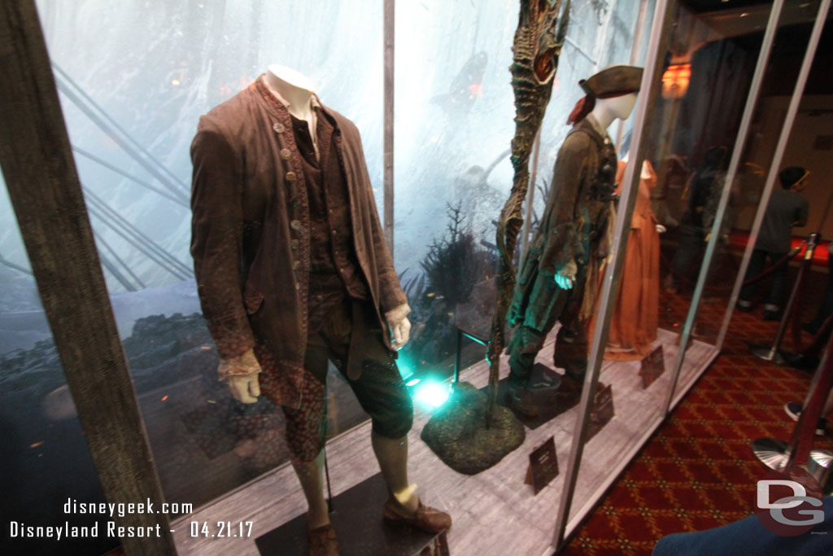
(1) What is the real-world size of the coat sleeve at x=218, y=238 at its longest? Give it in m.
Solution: 0.57
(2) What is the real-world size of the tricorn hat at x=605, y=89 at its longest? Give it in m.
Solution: 0.36
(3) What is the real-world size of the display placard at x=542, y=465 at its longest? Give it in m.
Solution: 0.22
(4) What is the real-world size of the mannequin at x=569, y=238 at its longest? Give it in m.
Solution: 1.55
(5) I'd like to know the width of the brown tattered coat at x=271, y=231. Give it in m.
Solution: 0.46
